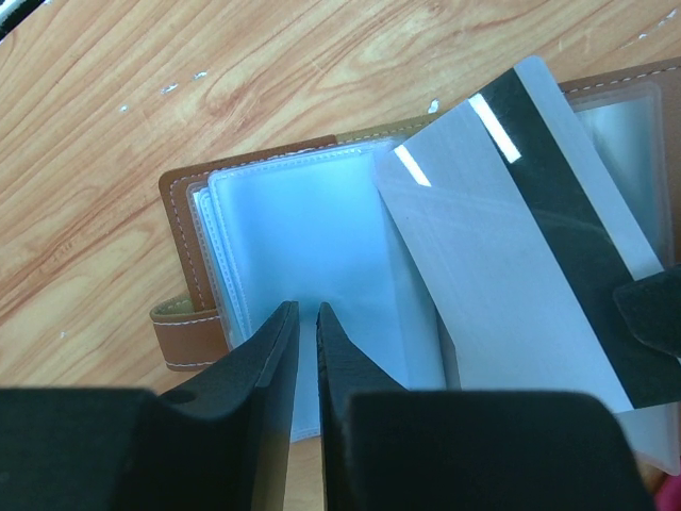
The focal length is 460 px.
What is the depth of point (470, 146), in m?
0.12
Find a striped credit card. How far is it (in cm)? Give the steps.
Location: (525, 240)
Edges: (446, 324), (635, 219)
Size in the image = √((635 − 446)² + (324 − 219)²) = 216 px
Physical size ≈ 5.7 cm
Depth = focal length × physical size ÷ size in the image = 460 × 5.7 ÷ 216 = 12.1 cm
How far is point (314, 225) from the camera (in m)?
0.14
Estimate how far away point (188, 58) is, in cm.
14.4
